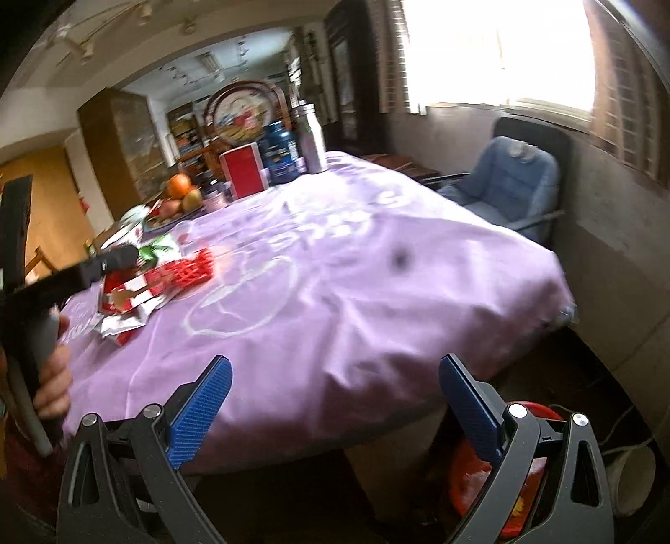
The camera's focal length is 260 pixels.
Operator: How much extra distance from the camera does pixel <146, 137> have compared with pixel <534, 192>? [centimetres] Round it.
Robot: 144
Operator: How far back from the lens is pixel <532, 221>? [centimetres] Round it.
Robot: 59
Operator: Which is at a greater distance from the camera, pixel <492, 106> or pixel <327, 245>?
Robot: pixel <492, 106>
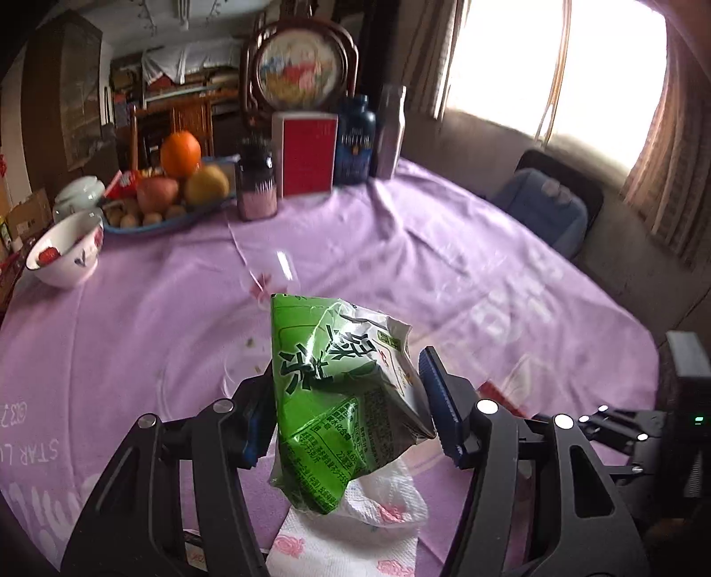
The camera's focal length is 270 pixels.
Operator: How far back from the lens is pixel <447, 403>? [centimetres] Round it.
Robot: 8
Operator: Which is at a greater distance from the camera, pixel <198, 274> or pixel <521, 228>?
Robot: pixel <521, 228>
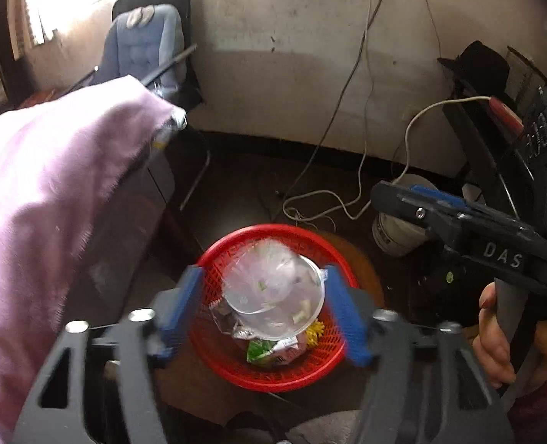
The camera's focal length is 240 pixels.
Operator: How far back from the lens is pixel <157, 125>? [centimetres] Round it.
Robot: 16
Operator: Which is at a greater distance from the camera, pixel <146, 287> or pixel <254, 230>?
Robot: pixel <146, 287>
